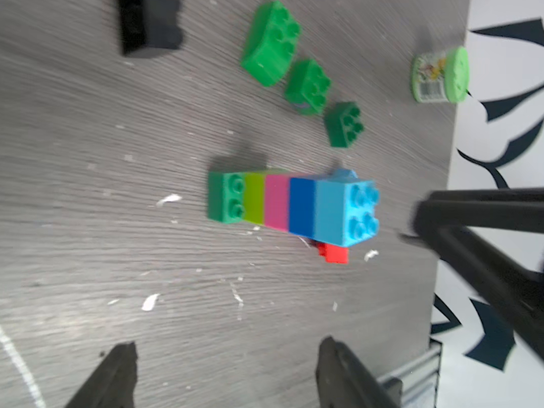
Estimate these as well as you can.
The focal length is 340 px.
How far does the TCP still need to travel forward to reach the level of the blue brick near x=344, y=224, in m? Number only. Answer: 0.084
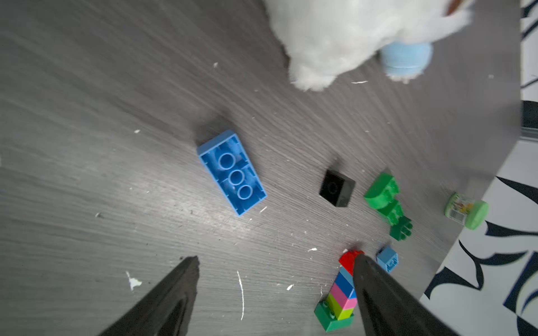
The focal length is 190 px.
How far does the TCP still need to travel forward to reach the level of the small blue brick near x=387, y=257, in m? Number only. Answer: 0.173
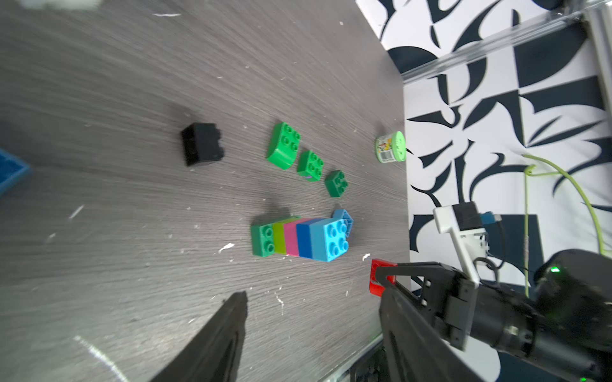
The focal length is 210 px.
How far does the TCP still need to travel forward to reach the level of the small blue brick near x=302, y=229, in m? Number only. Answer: 0.108
